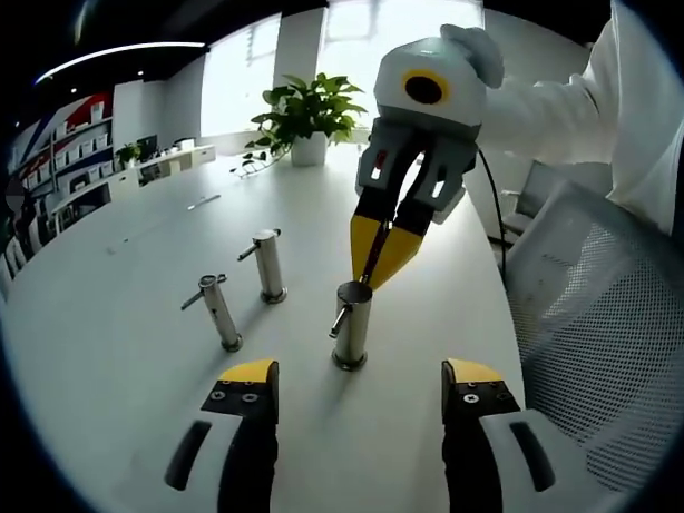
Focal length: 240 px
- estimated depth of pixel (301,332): 18.3 centimetres.
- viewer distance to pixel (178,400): 11.3 centimetres.
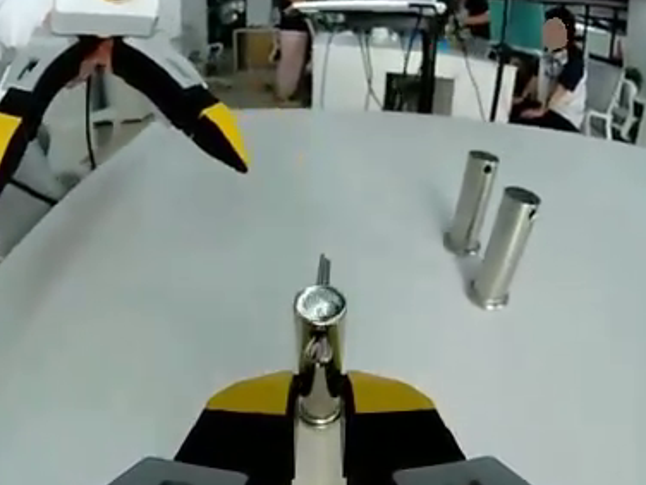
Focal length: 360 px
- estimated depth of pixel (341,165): 33.2 centimetres.
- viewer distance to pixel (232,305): 17.9 centimetres.
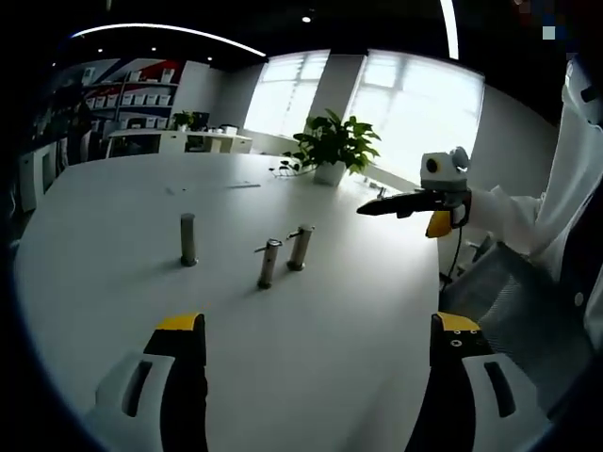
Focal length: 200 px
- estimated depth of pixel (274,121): 332.5 centimetres.
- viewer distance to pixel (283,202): 52.3 centimetres.
